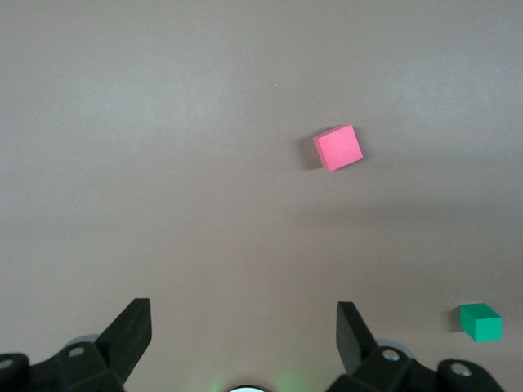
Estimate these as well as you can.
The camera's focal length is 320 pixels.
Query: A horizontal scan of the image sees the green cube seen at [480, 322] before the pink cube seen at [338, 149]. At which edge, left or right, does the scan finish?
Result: left
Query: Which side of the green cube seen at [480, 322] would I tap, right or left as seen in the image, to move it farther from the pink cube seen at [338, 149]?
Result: left
